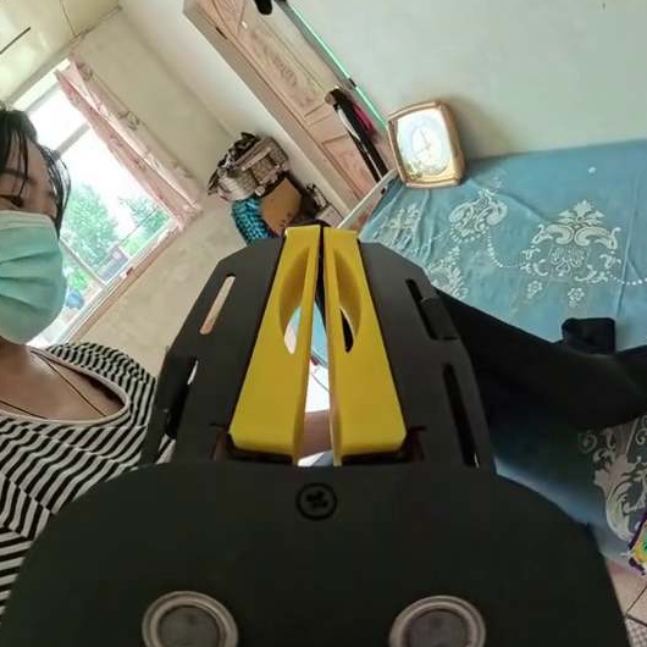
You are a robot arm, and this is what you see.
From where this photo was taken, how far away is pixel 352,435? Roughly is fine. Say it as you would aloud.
Seven centimetres

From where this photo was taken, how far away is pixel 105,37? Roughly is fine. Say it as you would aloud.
Two hundred twenty-two centimetres

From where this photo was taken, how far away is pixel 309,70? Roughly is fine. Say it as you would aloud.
One hundred forty-three centimetres

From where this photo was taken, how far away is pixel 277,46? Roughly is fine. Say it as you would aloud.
One hundred forty-six centimetres

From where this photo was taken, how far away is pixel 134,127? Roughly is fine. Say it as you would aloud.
Two hundred sixty-three centimetres

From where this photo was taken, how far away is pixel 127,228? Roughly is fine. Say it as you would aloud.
Three hundred one centimetres

